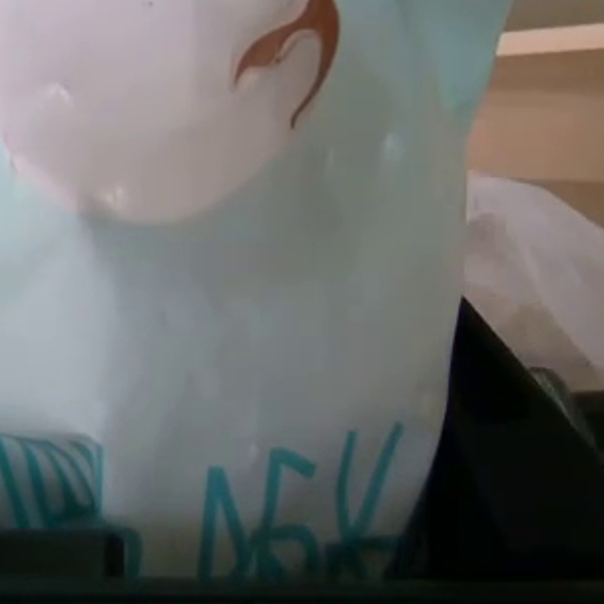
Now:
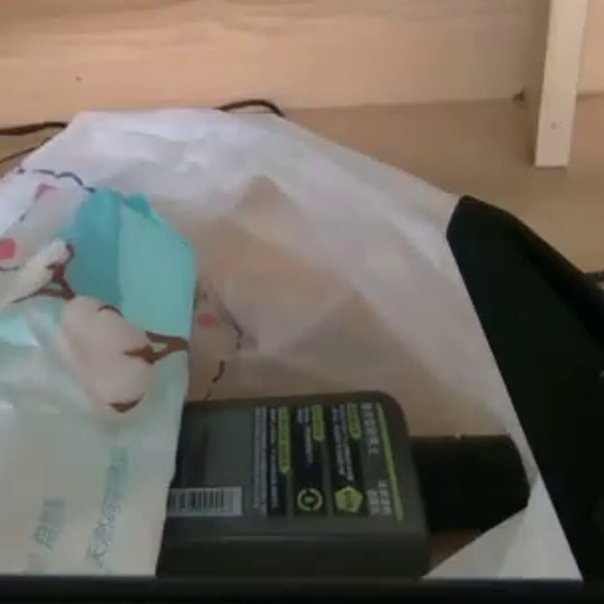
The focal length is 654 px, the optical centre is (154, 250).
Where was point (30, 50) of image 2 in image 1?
hidden
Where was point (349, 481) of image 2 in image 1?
hidden
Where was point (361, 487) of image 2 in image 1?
hidden
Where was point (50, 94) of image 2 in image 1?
hidden
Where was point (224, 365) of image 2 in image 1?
hidden
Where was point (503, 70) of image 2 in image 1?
out of view
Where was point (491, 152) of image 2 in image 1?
out of view
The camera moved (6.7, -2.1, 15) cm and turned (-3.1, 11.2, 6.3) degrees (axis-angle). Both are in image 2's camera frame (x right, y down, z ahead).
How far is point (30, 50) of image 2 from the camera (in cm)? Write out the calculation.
In image 1: hidden, so can't triangulate
Estimated depth ≈ 57.3 cm
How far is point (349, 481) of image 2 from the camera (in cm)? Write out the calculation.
In image 1: hidden, so can't triangulate
Estimated depth ≈ 20.7 cm
